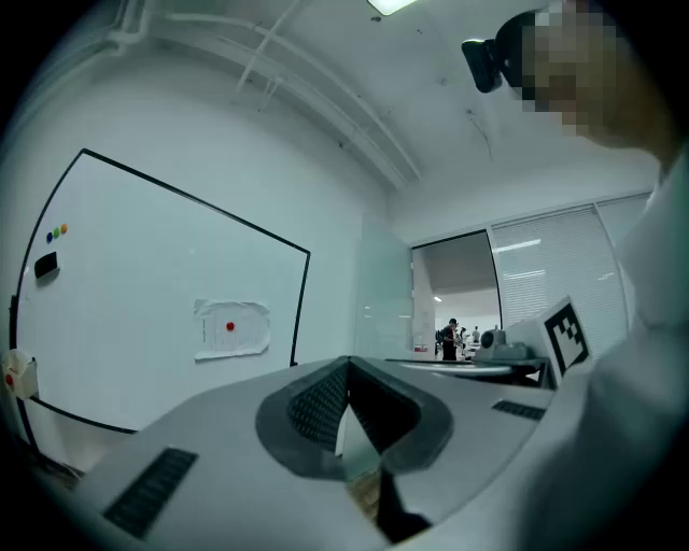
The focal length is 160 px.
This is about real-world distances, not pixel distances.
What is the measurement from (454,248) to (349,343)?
4.889ft

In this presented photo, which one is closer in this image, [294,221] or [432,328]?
[294,221]

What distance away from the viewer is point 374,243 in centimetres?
136.9

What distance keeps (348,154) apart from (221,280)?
211.6cm

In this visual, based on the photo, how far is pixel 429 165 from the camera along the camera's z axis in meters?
1.904

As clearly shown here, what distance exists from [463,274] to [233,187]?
2.136 meters

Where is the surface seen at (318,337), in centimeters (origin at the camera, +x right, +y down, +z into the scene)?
(-20.3, 46.1, 114.3)

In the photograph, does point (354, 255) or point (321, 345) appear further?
point (354, 255)

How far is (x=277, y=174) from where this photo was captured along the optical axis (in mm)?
1082

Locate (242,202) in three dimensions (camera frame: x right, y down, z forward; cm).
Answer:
(-65.9, -46.3, 89.0)

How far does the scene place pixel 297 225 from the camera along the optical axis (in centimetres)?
116.6

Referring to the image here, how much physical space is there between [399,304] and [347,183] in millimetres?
1420

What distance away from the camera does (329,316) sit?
124.9 centimetres

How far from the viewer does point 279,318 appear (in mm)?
673

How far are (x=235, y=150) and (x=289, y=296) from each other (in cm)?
112.4

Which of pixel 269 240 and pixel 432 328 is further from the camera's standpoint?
pixel 432 328

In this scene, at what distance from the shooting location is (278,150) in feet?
3.632

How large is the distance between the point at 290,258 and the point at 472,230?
1.729 metres

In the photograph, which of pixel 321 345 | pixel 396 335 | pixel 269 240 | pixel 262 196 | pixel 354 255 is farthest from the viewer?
pixel 354 255

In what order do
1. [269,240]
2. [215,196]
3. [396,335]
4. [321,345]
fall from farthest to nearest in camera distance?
[396,335]
[321,345]
[215,196]
[269,240]

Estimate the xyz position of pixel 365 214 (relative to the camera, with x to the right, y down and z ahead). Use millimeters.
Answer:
(174, -532, 1374)

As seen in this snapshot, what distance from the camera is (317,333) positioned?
1.141 meters

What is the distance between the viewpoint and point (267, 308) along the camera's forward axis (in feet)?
2.086
